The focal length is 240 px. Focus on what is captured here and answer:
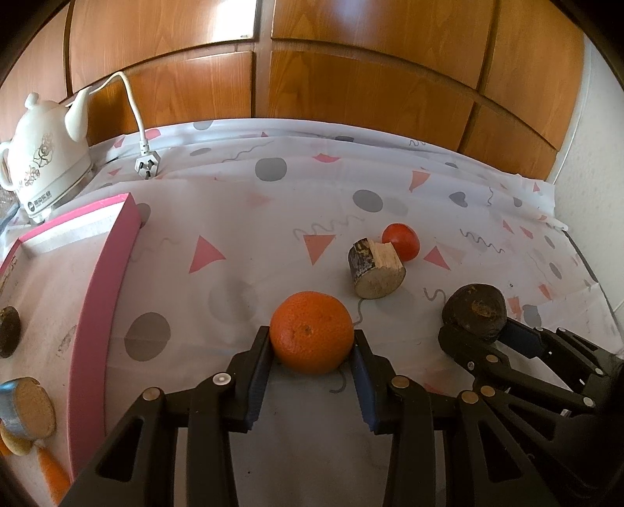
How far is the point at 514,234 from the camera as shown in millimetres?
241

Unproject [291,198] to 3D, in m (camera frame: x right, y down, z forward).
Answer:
(-0.017, -0.066, 0.210)

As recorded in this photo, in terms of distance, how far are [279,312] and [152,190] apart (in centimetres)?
17.4

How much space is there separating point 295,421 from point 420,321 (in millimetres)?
98

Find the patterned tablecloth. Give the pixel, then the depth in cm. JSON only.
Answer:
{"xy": [242, 218], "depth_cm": 18.2}

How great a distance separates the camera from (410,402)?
6.3 centimetres

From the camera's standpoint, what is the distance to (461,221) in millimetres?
232

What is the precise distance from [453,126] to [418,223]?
30.1 centimetres

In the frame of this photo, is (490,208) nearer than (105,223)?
No

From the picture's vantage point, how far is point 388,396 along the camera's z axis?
0.069 m

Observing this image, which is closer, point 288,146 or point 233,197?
point 233,197

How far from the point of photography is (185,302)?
12.4 cm

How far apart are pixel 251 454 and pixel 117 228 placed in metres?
0.155

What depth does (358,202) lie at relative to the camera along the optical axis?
22.1 centimetres

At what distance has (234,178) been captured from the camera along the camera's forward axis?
214 mm

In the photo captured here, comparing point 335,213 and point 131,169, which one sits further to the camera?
point 131,169

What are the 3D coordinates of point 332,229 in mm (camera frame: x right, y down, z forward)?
(19, -34, 190)

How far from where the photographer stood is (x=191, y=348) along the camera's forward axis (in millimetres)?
108
